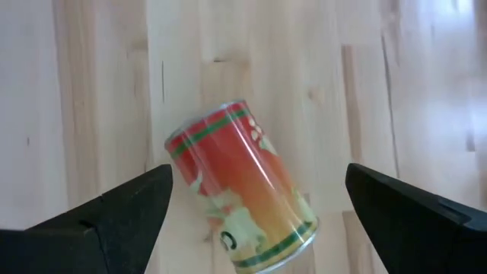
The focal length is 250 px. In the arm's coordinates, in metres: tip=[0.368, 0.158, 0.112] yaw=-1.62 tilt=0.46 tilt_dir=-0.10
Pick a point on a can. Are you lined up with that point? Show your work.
Can: at (261, 217)
Where the gripper would land: (257, 172)
Gap right in the picture ≈ 0.001 m
Gap up in the picture ≈ -0.027 m
Picture right, in the arm's axes = (cos(yaw), sin(yaw)) = (cos(-1.62), sin(-1.62)) = (-0.049, -0.999)
Picture up, in the arm's axes = (-sin(yaw), cos(yaw)) = (0.999, -0.049)
Move = gap right × picture right + gap up × picture up = 0.001 × (-0.049, -0.999) + (-0.027) × (0.999, -0.049) = (-0.027, 0.000) m
Goal = tip + move = (0.368, 0.158) + (-0.027, 0.000) = (0.341, 0.158) m
Distance to move = √((-0.027)² + 0.000²) = 0.027 m
Lined up (within 0.02 m)? 0.027 ≥ 0.02, so no
